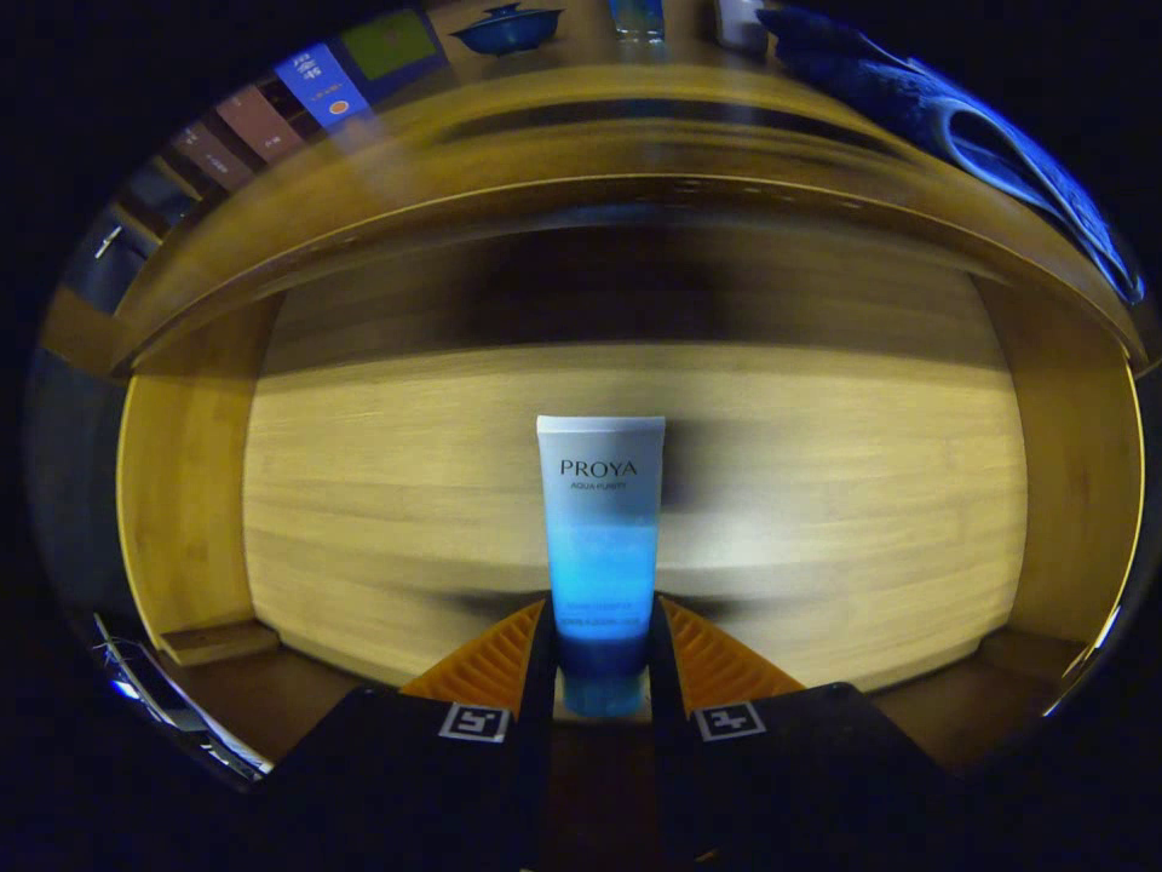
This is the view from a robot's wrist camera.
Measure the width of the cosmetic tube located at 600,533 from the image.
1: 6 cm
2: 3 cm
2

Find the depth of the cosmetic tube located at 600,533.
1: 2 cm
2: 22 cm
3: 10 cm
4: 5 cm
3

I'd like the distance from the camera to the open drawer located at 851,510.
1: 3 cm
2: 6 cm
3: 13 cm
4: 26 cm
3

